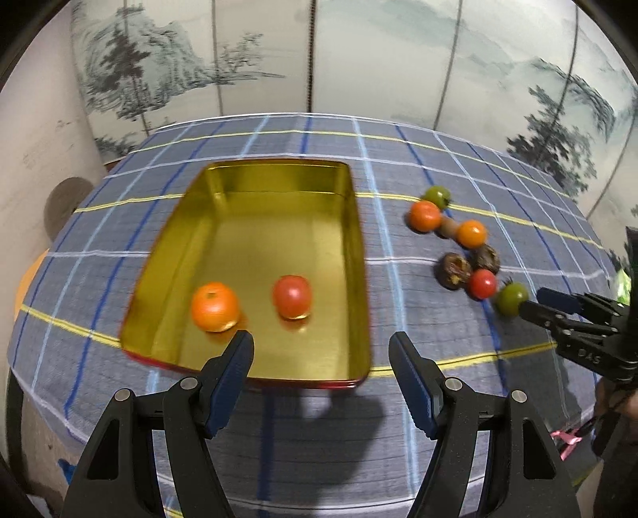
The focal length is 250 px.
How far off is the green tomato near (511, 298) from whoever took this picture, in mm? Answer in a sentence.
The z-distance from the camera to the green tomato near (511, 298) is 187 mm.

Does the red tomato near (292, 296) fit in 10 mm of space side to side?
no

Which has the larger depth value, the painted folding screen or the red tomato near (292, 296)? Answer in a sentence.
Ranking the painted folding screen and the red tomato near (292, 296) by depth, the farther comes out as the painted folding screen.

